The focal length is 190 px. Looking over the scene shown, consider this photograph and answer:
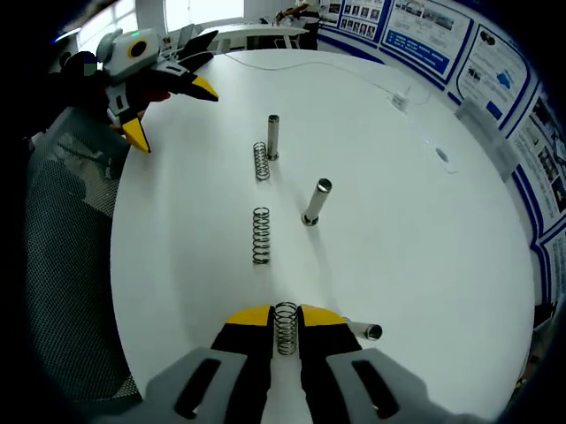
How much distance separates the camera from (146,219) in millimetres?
169

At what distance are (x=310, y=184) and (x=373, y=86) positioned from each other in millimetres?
458

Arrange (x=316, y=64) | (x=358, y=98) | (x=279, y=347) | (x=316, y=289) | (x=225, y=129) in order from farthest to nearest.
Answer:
(x=316, y=64), (x=358, y=98), (x=225, y=129), (x=316, y=289), (x=279, y=347)

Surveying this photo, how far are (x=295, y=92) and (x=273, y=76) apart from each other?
106 millimetres

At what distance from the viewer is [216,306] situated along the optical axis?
141mm

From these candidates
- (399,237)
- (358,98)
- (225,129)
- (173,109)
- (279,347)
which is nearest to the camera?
(279,347)

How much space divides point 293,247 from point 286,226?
22 mm

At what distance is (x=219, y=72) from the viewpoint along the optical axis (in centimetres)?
36.2

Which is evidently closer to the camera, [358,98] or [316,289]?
[316,289]

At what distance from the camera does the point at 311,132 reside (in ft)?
0.816

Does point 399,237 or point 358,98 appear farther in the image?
point 358,98

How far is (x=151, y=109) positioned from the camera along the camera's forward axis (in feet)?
0.904

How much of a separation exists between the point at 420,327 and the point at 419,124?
444 millimetres

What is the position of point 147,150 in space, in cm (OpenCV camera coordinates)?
(-14.6, -7.1, 14.7)

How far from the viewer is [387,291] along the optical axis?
15.8 cm

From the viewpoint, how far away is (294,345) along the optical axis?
130mm

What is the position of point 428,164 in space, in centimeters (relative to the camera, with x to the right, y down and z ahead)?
(25.9, -9.8, 25.8)

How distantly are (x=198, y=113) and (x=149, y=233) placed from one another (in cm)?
22.1

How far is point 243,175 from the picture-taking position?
204 mm

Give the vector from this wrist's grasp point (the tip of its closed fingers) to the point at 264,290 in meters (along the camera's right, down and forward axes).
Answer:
(-0.023, 0.000, 0.027)

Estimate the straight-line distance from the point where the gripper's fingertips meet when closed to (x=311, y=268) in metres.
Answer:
0.046

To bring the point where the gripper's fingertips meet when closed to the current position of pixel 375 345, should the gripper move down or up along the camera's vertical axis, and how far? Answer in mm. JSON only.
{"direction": "down", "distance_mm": 60}

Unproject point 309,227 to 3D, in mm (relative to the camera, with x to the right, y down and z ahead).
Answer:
(23, 9, 182)

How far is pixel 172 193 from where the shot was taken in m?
0.186

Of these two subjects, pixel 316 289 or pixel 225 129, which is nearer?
pixel 316 289

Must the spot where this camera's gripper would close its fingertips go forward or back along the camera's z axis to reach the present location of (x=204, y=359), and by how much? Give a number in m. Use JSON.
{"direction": "back", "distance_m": 0.078}

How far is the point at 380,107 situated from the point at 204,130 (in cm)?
36.8
